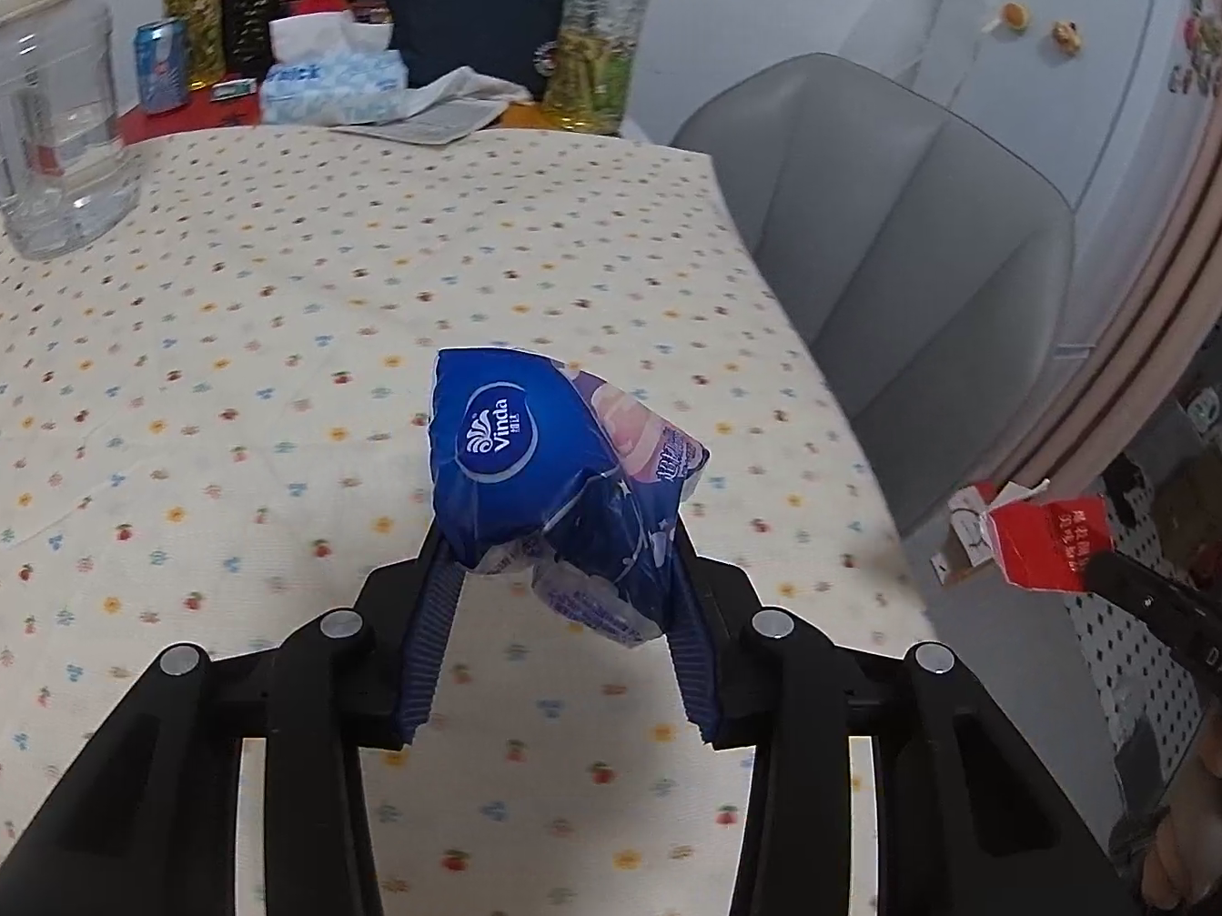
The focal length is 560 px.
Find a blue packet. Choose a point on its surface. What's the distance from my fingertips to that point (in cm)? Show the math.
Where the fingertips would meet: pixel (553, 524), depth: about 13.1 cm
Blue packet: pixel (556, 476), depth: about 9.6 cm
Ahead = object depth - fingertip depth = 9.6 - 13.1 = -3.5 cm
Right of the fingertips: about 0.1 cm
Down from the fingertips: about -1.8 cm
Distance = sqrt(ahead^2 + right^2 + down^2) = sqrt((-3.5)^2 + 0.1^2 + (-1.8)^2) = 3.9 cm
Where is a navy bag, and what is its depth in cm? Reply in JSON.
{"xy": [470, 3], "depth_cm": 49.3}
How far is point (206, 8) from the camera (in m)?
0.50
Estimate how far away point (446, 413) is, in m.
0.10
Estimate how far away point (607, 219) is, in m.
0.40
